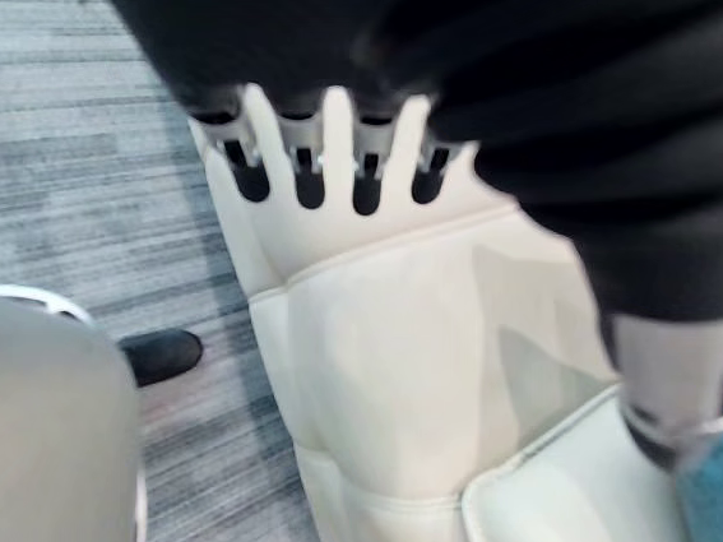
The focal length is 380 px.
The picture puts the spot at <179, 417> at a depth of 52.7 centimeters.
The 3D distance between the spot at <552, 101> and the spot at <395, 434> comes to 25.6 centimeters.
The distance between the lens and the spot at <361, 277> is 27.9 centimeters.
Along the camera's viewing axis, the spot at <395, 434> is 27.4 centimeters out.
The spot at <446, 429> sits 27.3 centimeters from the camera.
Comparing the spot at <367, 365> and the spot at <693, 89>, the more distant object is the spot at <367, 365>.
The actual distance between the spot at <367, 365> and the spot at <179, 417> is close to 38.0 centimeters.
